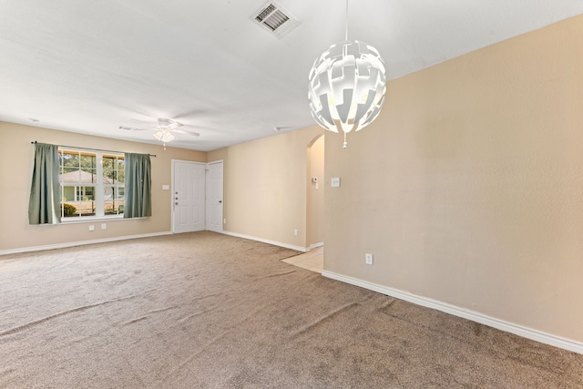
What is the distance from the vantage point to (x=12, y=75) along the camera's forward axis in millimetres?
2559

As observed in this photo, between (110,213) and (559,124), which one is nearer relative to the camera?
(559,124)

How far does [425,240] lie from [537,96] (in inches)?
60.2

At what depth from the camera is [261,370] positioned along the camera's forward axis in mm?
1570

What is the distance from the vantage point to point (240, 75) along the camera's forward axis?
2.57 m

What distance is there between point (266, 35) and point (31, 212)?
5688 mm

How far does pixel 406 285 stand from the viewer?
8.54 ft

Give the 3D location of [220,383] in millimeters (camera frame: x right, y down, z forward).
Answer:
(-441, 1183, 1454)

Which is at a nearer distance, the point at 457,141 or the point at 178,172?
the point at 457,141

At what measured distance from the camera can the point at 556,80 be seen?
1844mm

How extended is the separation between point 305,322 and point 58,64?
138 inches

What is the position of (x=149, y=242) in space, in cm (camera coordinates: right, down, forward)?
(-329, 112, 541)

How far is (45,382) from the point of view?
1451 mm

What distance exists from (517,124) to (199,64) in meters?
2.97

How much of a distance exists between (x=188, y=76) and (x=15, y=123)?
4.43 m

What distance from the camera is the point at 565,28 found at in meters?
1.81

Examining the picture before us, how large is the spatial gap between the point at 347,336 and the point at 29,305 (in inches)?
126

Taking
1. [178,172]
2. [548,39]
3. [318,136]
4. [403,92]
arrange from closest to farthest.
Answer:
[548,39] → [403,92] → [318,136] → [178,172]

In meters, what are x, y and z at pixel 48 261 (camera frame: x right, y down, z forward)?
(-4.03, 1.12, 3.87)

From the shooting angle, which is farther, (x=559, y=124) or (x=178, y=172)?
(x=178, y=172)

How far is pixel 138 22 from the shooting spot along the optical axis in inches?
69.8

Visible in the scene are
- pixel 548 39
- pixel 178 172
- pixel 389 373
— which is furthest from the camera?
pixel 178 172

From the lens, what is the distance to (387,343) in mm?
1849
